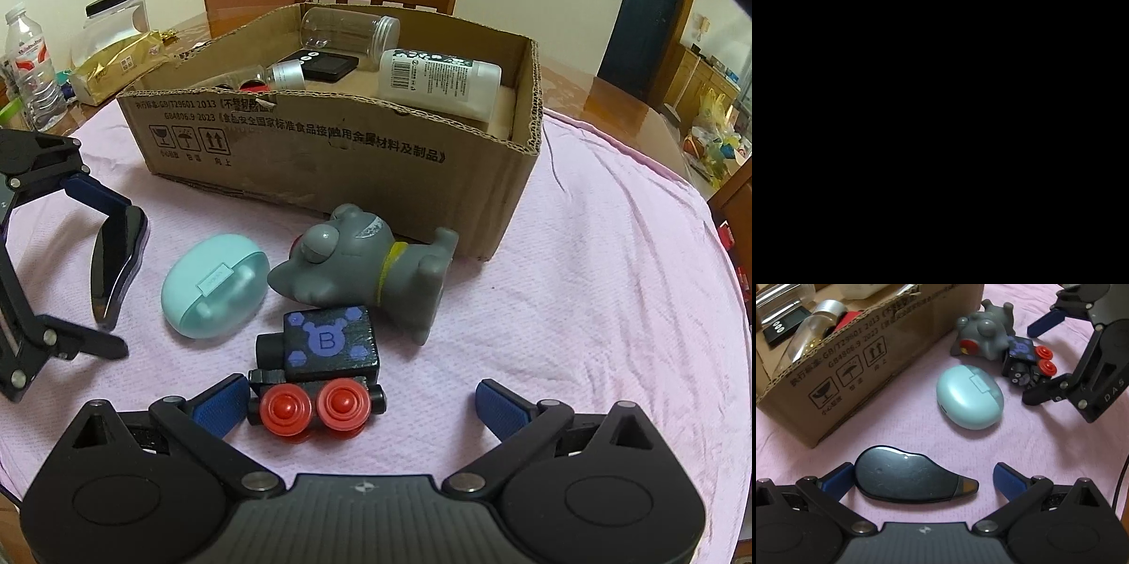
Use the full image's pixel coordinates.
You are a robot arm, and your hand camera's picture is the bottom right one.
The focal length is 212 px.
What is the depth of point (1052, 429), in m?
0.163
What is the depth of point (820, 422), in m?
0.142
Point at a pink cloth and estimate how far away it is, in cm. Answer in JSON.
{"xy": [1026, 439], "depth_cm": 16.0}
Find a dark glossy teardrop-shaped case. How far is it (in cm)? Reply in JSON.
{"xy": [907, 476], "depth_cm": 12.9}
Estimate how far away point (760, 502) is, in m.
0.065
